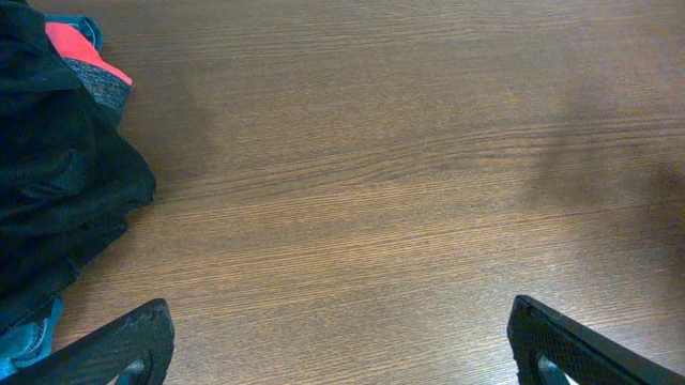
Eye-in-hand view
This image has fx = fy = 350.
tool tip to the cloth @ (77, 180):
23.0 centimeters
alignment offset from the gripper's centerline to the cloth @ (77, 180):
left: 18.0 centimeters, down: 2.2 centimeters
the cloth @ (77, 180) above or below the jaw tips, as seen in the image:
above
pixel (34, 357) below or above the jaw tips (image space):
below
